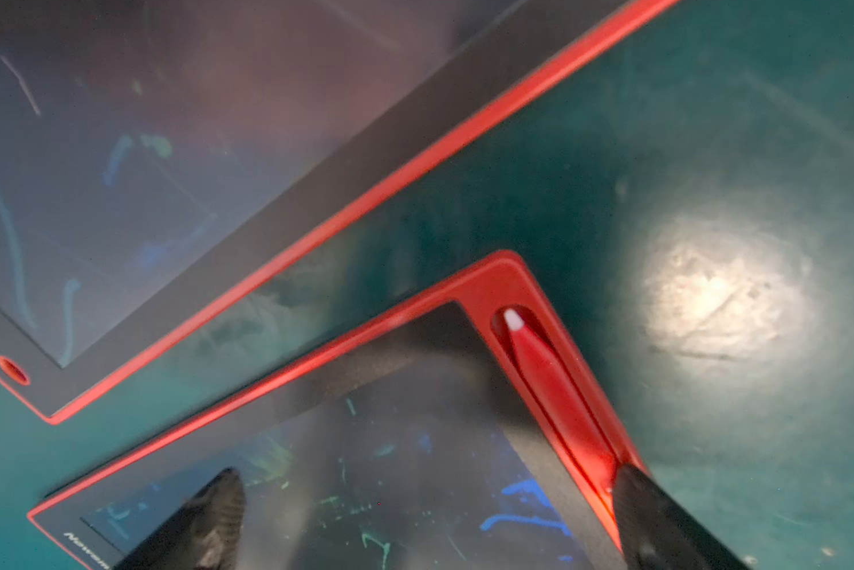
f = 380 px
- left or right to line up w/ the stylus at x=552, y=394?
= right
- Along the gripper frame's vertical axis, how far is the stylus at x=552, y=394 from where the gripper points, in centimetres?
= up by 2.2
